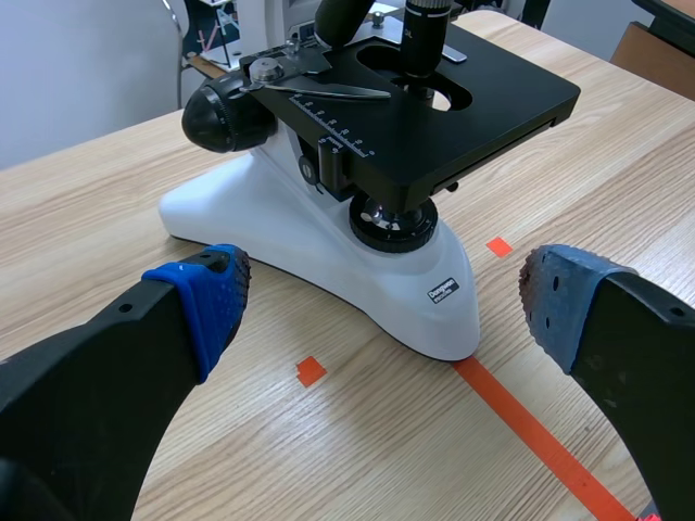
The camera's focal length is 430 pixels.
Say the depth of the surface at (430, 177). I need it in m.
Around 0.191 m.

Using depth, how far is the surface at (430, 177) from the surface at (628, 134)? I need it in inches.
Close to 18.9 in.

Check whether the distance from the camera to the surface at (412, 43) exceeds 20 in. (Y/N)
N

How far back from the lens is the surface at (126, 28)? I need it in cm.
Maybe 123.0 cm.

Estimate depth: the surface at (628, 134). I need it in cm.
About 53.1 cm from the camera.

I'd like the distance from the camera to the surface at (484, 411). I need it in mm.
Approximately 307 mm.

